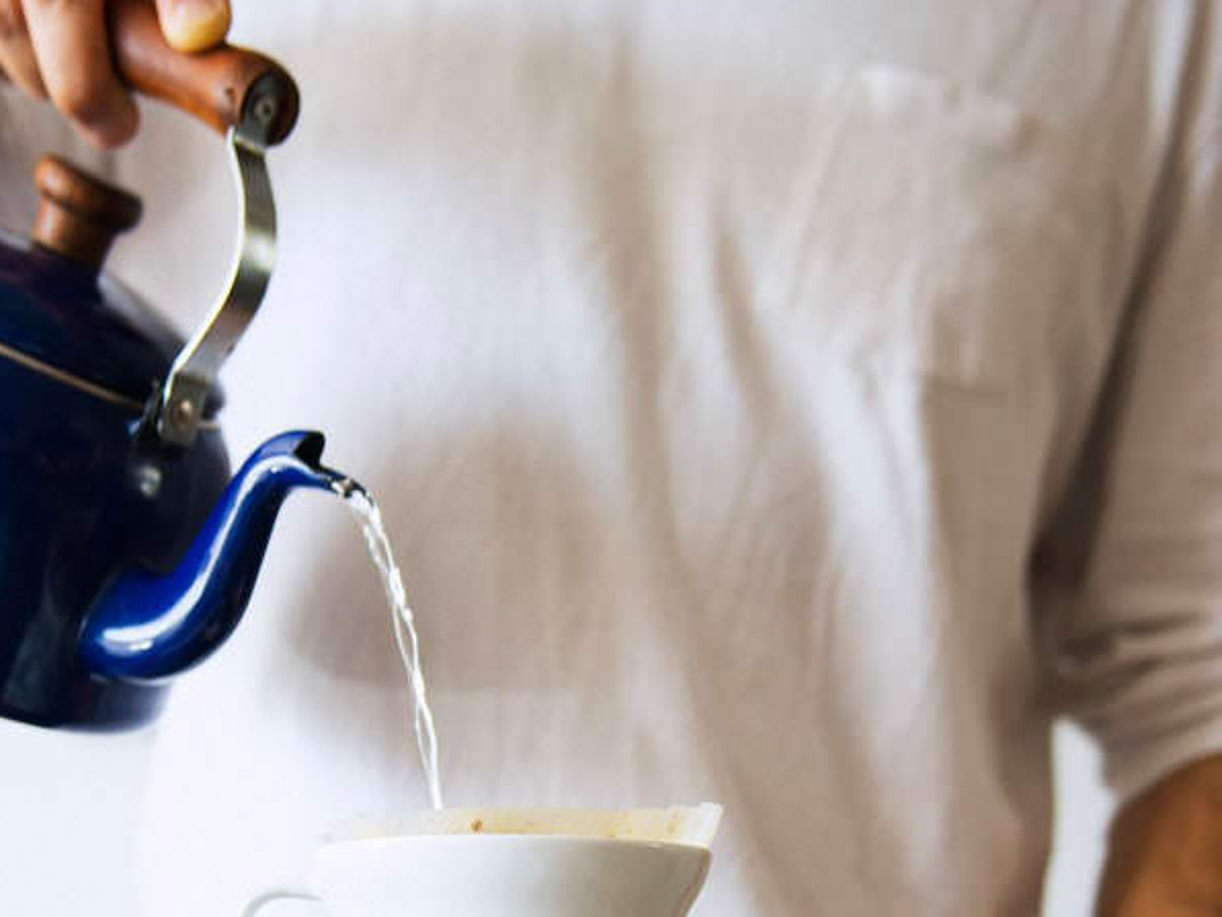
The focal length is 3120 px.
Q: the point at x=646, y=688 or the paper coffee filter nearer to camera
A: The paper coffee filter.
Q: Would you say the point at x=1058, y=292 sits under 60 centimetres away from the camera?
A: Nope.
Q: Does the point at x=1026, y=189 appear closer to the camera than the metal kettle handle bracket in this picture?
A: Nope.
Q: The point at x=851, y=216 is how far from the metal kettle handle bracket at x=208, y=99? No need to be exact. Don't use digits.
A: Thirty-four centimetres.
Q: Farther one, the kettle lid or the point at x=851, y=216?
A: The point at x=851, y=216.
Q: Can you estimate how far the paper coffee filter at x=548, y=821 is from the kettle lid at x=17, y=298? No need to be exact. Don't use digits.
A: Twenty-seven centimetres.
